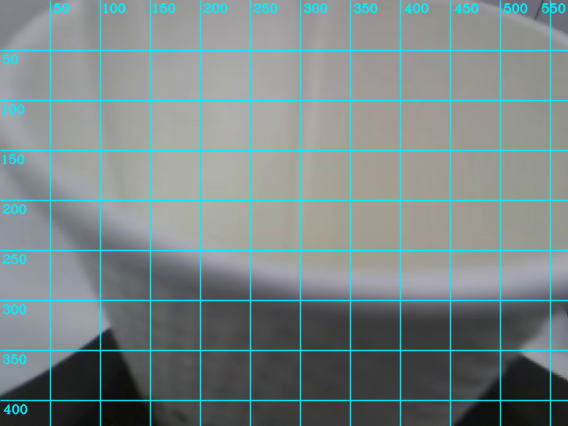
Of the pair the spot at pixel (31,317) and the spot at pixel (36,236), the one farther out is the spot at pixel (36,236).
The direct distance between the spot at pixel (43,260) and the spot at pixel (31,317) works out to 41 millimeters.
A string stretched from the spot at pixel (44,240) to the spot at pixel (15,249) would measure 16 millimeters.
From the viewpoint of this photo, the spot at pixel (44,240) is 263 millimeters away.
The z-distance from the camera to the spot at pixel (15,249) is 252 millimeters.
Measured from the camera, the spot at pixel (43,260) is 251 millimeters away.
